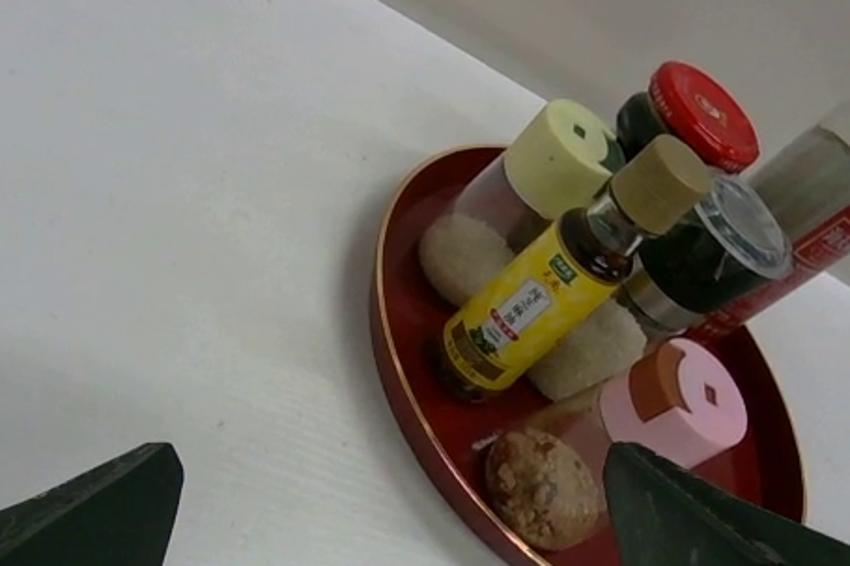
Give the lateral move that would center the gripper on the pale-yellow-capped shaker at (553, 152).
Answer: 6.7 cm to the right
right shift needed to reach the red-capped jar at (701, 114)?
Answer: Yes
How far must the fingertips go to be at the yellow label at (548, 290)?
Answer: 16.8 cm
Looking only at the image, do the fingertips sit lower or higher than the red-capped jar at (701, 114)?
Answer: Lower
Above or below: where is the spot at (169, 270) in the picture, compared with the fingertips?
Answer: Above
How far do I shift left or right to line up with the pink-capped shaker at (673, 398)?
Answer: 10.0 cm to the right
